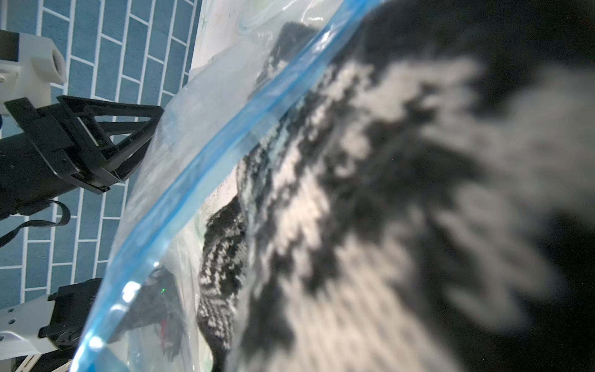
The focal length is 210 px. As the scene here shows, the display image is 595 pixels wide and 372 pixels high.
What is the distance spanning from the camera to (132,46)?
0.47m

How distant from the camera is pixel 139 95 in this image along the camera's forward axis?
51.3 cm

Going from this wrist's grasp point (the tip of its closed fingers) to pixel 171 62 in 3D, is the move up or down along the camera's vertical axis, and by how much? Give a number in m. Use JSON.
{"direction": "up", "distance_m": 0.352}

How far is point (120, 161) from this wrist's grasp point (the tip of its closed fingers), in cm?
21.4

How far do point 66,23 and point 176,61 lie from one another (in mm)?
186

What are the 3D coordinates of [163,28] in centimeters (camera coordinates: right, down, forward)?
(-32.0, -35.7, 49.2)

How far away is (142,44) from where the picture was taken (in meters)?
0.48

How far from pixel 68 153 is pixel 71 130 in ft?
0.06

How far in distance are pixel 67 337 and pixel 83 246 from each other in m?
0.34

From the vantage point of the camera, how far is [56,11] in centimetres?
39.8

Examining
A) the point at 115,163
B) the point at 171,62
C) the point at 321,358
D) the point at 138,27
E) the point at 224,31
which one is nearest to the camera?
the point at 321,358

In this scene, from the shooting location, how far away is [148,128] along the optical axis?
0.706 feet

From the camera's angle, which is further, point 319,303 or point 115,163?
point 115,163

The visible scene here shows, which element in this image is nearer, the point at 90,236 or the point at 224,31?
the point at 224,31

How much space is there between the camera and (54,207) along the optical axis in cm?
47.4

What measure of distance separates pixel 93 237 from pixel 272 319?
0.70 metres

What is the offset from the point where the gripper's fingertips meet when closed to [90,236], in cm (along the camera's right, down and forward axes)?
(-53.3, 5.5, 43.4)

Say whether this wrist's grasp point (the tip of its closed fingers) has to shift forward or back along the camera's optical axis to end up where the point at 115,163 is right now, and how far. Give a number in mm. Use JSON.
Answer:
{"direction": "forward", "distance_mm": 99}

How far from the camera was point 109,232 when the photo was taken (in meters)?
0.55

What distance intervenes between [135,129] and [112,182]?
0.05 m

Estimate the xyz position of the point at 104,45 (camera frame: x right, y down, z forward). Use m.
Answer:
(-0.418, -0.291, 0.448)

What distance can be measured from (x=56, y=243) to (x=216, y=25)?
1.958ft

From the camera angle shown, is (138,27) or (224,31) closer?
(224,31)

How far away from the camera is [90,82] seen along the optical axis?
0.46m

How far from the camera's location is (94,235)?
1.755 feet

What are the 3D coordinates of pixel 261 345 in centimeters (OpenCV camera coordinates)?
(-1.2, 4.4, 6.3)

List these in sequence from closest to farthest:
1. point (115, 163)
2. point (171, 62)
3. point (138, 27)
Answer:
point (115, 163) → point (138, 27) → point (171, 62)
